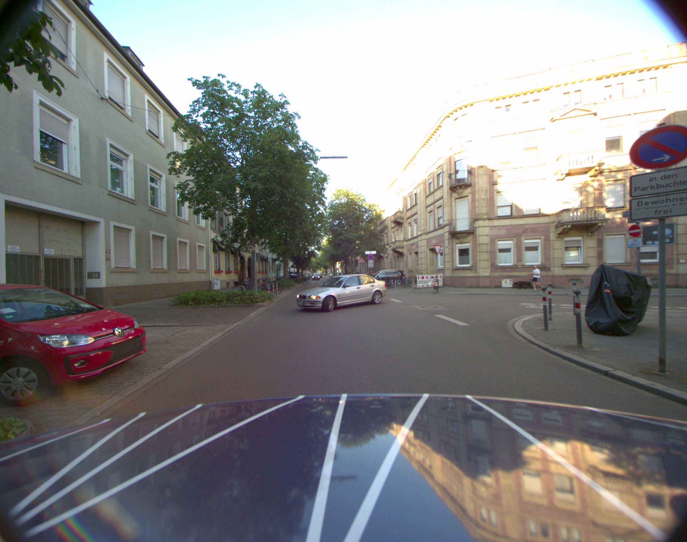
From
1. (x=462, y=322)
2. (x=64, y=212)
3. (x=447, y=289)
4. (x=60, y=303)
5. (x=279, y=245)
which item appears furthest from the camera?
(x=279, y=245)

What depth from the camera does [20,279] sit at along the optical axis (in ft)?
26.3

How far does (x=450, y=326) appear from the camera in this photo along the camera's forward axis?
6.89 m

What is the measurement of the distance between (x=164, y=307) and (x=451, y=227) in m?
19.5

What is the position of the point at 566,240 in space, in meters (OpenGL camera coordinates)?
(15.05, 2.27, -16.40)

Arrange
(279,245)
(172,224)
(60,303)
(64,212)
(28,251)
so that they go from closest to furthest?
(60,303) → (28,251) → (64,212) → (172,224) → (279,245)

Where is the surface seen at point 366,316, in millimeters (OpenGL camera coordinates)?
(781, -1565, -8845)

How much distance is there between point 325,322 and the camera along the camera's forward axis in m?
7.91

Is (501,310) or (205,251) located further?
(205,251)

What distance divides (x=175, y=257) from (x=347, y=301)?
1264cm

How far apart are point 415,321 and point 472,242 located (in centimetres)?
1331

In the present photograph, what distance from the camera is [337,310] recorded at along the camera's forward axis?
9.57 meters

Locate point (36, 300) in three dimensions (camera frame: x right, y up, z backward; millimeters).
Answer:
(-5050, -445, -3951)

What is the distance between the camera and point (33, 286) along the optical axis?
838 centimetres

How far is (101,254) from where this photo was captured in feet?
33.8

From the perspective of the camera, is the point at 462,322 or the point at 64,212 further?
the point at 64,212

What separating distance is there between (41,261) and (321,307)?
397 inches

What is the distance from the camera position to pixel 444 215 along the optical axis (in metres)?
20.0

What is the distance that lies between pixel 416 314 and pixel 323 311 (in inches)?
146

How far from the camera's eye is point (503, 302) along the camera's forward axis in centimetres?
1163

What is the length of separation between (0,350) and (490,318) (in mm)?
10377

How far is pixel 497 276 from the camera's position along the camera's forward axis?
1757 centimetres

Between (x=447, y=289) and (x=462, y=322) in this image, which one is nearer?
(x=462, y=322)
